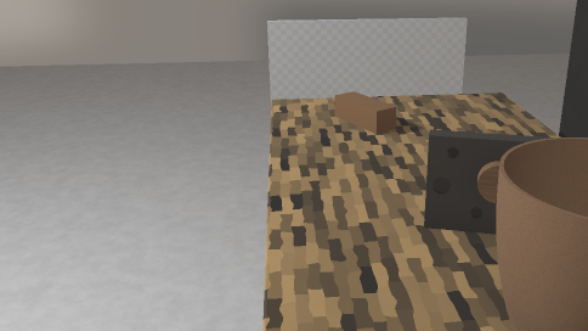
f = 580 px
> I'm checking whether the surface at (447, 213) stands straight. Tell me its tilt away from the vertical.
0 deg
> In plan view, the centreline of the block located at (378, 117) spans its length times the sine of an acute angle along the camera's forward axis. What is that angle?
58 deg
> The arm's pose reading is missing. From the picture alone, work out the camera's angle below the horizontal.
23 deg
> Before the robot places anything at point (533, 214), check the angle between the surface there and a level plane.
89 deg
